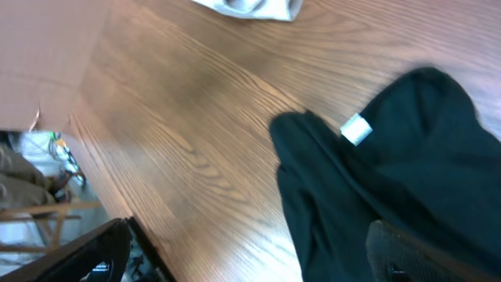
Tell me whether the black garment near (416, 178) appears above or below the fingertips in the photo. The black garment near (416, 178) appears above the fingertips in the photo.
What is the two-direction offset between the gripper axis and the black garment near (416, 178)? To line the gripper up with the black garment near (416, 178) in its own frame, it should move 168 mm to the right and 69 mm down.
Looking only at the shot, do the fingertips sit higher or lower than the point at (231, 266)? In the shot, the fingertips appear higher than the point at (231, 266).
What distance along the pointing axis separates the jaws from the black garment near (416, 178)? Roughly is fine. Around 143 mm to go.
